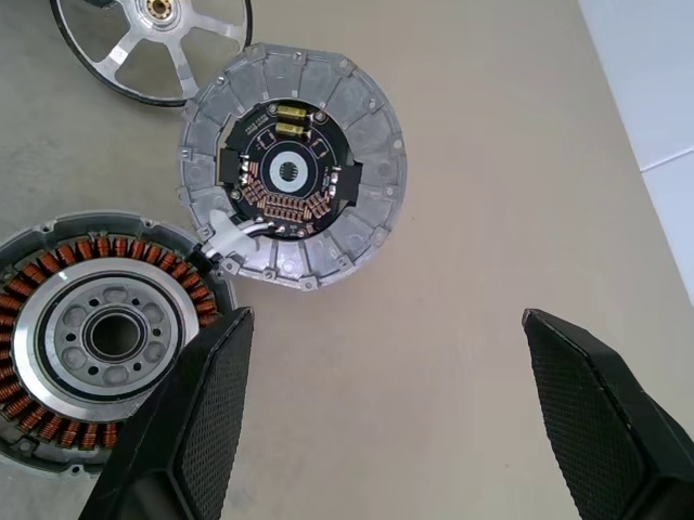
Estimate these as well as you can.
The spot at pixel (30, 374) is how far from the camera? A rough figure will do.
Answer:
Approx. 0.14 m
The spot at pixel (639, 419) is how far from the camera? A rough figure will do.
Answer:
Approx. 0.07 m
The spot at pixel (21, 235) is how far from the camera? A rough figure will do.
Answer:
Approx. 0.15 m
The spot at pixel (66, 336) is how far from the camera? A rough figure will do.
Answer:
Approx. 0.15 m
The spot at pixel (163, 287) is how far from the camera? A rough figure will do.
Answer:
Approx. 0.17 m
